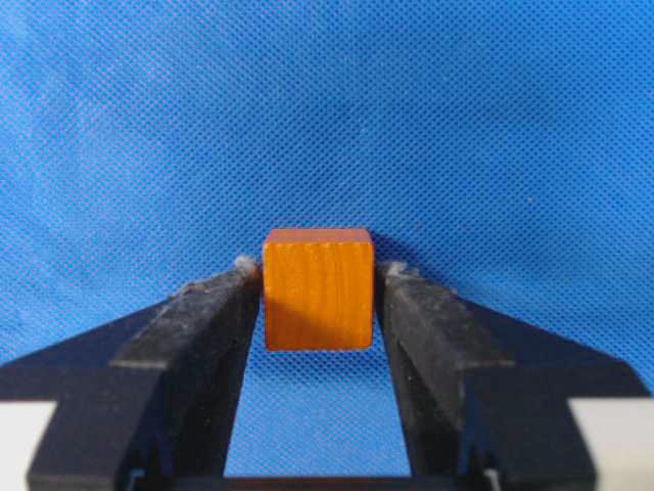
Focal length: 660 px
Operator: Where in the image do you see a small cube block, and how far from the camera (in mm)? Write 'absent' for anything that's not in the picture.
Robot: column 318, row 289, 164 millimeters
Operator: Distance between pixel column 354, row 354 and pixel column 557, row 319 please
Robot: 55 millimeters
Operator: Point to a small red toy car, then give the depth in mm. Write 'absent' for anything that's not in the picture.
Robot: absent
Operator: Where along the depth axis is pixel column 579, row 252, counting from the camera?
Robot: 174 millimeters
